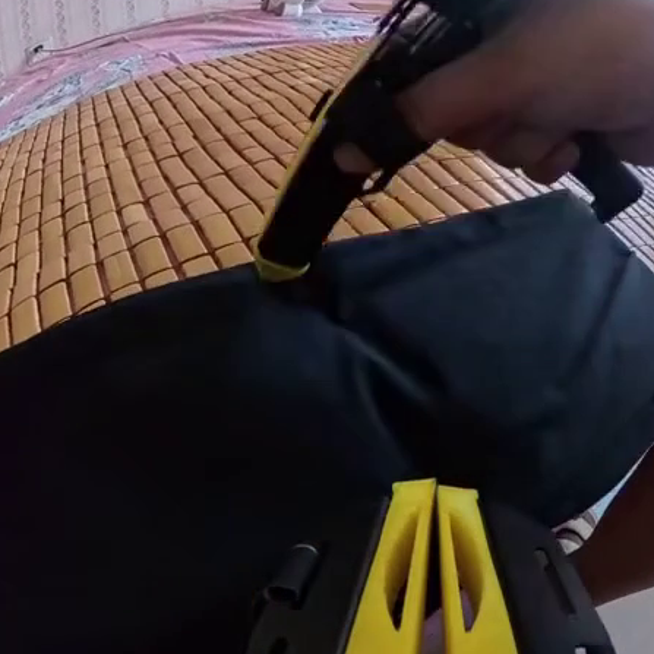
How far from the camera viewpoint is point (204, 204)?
324 mm

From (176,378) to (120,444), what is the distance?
0.042m

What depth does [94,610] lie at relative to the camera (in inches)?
5.26

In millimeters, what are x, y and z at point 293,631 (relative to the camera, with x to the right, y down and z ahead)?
(-10, 55, 64)

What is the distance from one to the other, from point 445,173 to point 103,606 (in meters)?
0.384

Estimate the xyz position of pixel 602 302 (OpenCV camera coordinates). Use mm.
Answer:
(185, -30, 250)

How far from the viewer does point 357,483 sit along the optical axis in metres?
0.168

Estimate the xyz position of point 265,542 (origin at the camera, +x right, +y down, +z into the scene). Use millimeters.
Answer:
(-29, 83, 153)

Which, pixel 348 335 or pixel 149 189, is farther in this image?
pixel 149 189

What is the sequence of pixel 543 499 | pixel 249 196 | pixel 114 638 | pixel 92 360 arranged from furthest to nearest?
pixel 249 196
pixel 92 360
pixel 543 499
pixel 114 638

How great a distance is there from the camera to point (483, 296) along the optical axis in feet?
0.797

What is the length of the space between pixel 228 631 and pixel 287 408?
10.0cm

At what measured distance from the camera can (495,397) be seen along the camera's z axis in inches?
7.70

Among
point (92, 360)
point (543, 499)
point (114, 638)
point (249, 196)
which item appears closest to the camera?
point (114, 638)

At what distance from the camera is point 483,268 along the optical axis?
0.261 meters

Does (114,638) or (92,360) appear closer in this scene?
(114,638)

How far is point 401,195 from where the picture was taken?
0.330 meters

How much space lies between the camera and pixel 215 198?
33.1cm

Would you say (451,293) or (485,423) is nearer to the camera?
(485,423)

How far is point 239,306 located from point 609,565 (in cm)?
46.0

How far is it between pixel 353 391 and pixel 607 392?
0.151 m

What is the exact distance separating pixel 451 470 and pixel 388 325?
8.7 centimetres

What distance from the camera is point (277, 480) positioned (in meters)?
0.170
